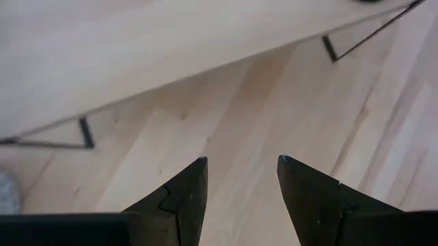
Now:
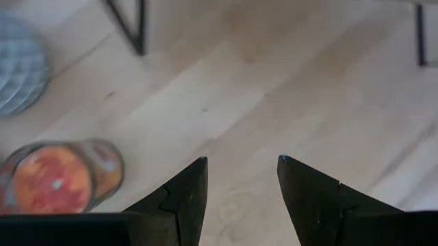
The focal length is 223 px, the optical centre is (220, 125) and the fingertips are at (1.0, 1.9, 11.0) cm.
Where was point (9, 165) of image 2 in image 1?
out of view
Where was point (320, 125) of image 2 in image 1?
[265, 144]
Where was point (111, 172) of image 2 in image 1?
out of view
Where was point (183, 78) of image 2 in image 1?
[133, 152]
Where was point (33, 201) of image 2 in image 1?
out of view
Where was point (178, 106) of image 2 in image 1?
[138, 176]
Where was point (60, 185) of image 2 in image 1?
out of view
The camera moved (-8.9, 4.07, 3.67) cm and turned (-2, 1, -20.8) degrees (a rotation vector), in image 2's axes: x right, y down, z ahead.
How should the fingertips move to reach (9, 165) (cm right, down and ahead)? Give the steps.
Match in image 1: out of view, so can't triangulate
Depth by eye ~ 18.1 cm
Right of the camera ~ -17.4 cm
Down from the camera ~ 3.3 cm
Offset = (right, down, depth) - fingertips = (-17.4, 3.3, 18.1) - (1.0, 1.9, 11.0) = (-18.4, 1.4, 7.1) cm
Between the fingers? no
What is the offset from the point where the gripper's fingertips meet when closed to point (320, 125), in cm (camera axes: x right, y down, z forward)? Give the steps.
Match in image 1: (265, 144)
Lens distortion: small
Corrected for the turn = (265, 144) rotated by (2, -1, 20.8) degrees = (253, 150)
Disparity in x = 253 - 320 = -67 px
Pixels from centre = 253 - 220 = 33 px
Depth = (focal length * move right - pixels from centre * move ahead) / disparity = (223 * (-8.9) - 33 * 3.67) / (-67) = (-1984.7 - 121.11) / (-67) = -2105.81 / (-67) = 31.4 cm
Right of the camera = (x - centre x) * depth / focal length = (320 - 220) * 31.4 / 223 = 14.1 cm
Down from the camera = (y - centre y) * depth / focal length = (125 - 125) * 31.4 / 223 = 0.0 cm
Offset = (right, down, depth) - fingertips = (14.1, 0.0, 31.4) - (1.0, 1.9, 11.0) = (13.1, -1.9, 20.4) cm
Between the fingers? no
